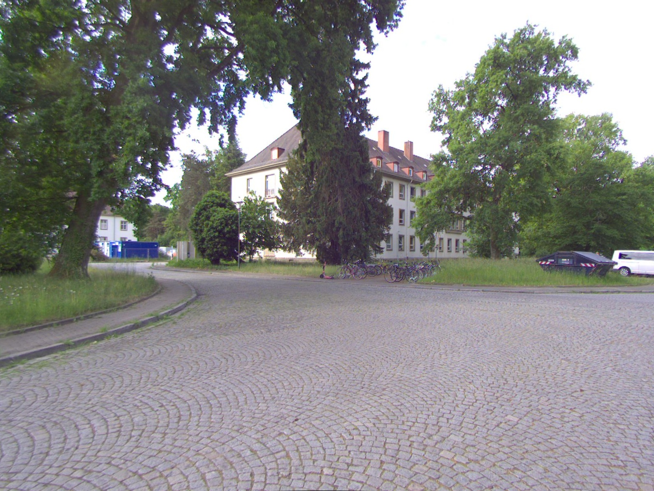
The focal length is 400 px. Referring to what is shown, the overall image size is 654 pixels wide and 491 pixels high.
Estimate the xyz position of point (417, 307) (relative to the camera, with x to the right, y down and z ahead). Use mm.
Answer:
(2309, 1527, 10309)

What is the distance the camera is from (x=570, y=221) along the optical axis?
5018 centimetres

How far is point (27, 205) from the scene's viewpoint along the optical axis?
17202mm

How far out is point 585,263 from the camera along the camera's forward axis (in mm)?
21246

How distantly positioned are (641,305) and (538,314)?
3.98 metres

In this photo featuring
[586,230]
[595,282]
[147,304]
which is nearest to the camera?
[147,304]

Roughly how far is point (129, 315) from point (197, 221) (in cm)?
2814

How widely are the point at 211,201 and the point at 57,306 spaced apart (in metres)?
28.6

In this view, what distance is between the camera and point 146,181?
39.4ft

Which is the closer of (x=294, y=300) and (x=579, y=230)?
(x=294, y=300)

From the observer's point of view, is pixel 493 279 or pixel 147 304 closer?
pixel 147 304

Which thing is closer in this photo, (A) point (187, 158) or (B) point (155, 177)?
(B) point (155, 177)

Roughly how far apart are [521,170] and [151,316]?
35593 mm

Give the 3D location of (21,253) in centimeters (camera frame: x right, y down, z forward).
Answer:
(-1559, 42, 2047)

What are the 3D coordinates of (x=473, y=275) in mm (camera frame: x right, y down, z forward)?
(7631, 1501, 20991)

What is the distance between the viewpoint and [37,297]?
8.61 metres

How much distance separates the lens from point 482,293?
13.7 meters

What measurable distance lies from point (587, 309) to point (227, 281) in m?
14.3

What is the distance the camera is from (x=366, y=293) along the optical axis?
1391 centimetres

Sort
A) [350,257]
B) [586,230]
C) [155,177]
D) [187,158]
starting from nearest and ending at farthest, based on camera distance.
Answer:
[155,177] → [350,257] → [586,230] → [187,158]

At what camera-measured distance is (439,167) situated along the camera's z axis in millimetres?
39646

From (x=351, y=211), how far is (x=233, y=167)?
99.9 ft

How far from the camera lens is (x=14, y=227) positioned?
696 inches
